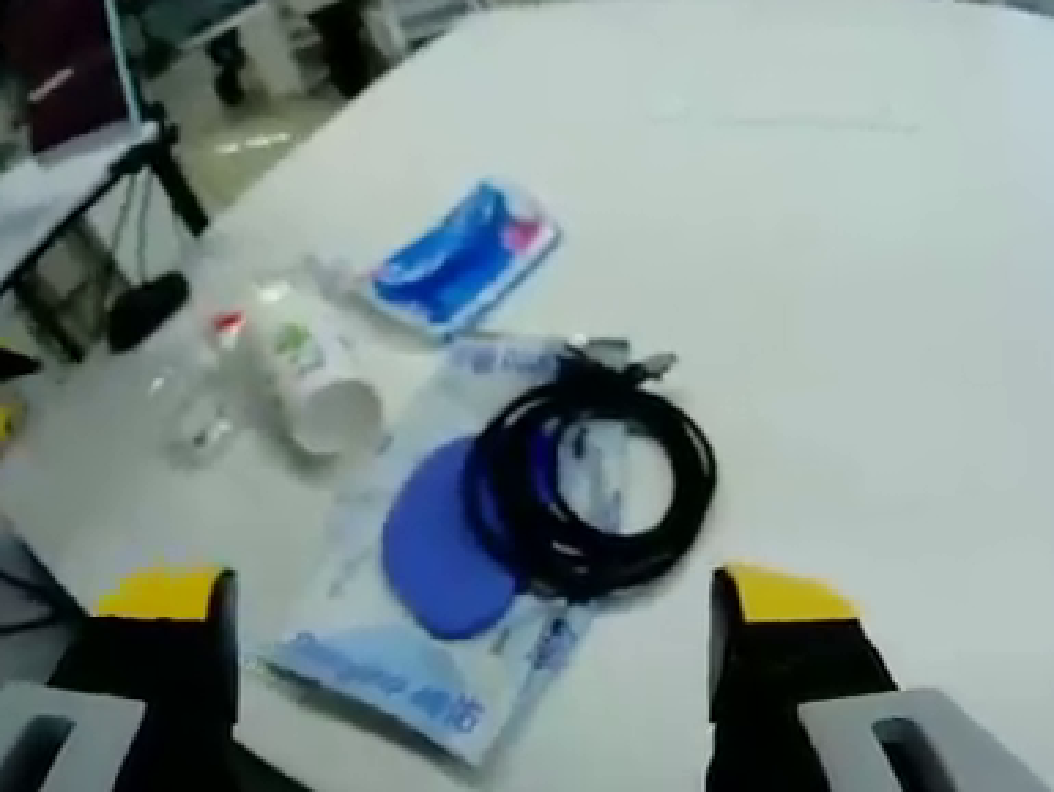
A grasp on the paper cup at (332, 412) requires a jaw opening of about 2 inches.
